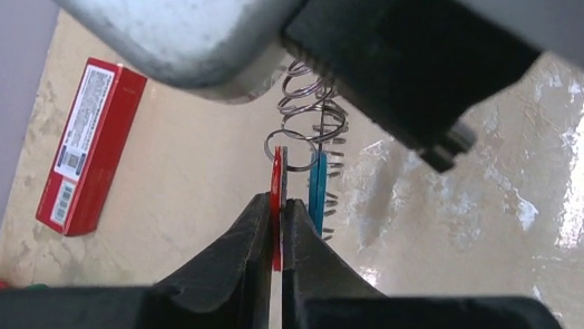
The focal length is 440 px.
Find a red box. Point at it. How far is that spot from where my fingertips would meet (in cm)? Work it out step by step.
Where the fingertips would meet: pixel (278, 207), depth ~ 14.8 cm
Red box: pixel (108, 97), depth ~ 45.2 cm
Ahead = object depth - fingertip depth = 45.2 - 14.8 = 30.4 cm
Right of the fingertips ~ -19.4 cm
Down from the fingertips ~ -6.4 cm
Distance = sqrt(ahead**2 + right**2 + down**2) = sqrt(30.4**2 + (-19.4)**2 + (-6.4)**2) = 36.6 cm
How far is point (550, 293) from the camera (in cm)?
34.7
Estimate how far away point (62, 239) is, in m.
0.497
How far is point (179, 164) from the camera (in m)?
0.464
